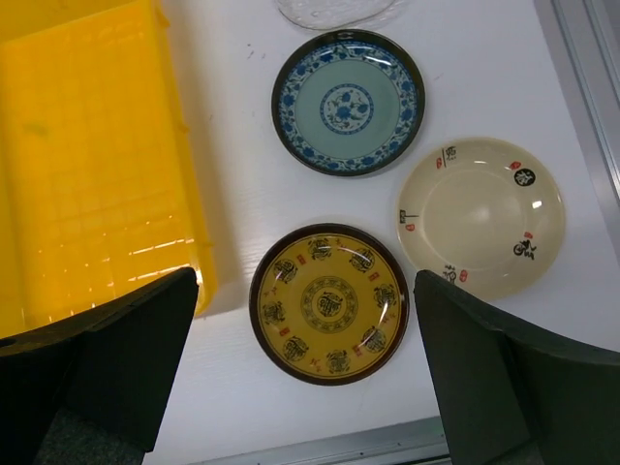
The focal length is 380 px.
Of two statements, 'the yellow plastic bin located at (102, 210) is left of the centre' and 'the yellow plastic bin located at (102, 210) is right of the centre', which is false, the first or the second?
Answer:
the second
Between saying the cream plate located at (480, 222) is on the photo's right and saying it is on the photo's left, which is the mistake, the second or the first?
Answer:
the second
